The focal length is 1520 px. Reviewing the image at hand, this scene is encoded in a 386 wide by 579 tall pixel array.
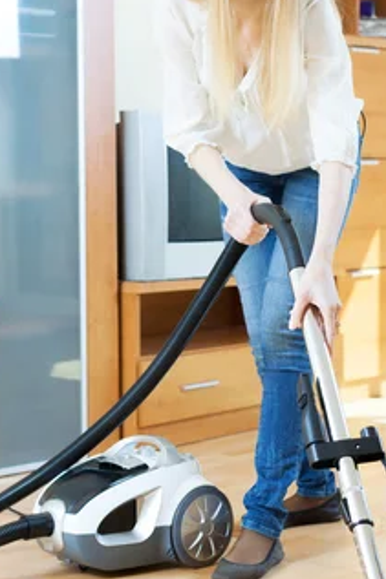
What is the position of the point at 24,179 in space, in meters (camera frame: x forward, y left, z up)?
(4.01, 0.45, 0.29)

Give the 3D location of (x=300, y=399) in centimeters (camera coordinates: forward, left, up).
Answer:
(222, -16, -16)

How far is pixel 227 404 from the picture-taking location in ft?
15.0

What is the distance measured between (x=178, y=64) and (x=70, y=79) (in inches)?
55.3

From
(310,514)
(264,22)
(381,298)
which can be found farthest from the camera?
(381,298)

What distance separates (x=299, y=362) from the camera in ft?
9.75

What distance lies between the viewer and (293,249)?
2299 mm

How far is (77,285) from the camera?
4.16 meters

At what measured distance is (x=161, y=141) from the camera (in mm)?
4292

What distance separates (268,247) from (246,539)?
576 mm

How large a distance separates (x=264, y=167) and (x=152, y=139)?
54.4 inches

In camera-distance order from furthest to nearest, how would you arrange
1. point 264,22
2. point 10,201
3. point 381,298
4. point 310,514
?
point 381,298 → point 10,201 → point 310,514 → point 264,22

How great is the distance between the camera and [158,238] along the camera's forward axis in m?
4.33

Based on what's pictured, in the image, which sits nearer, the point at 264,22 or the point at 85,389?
the point at 264,22

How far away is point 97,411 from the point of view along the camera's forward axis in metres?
4.24

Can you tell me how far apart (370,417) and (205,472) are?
1118mm

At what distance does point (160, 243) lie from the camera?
4339mm

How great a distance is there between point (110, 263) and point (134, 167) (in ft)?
0.94

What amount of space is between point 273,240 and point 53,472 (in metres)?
0.63

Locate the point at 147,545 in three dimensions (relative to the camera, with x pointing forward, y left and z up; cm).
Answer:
(292, 9, -49)

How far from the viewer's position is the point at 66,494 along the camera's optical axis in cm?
290

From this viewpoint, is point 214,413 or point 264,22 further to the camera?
point 214,413
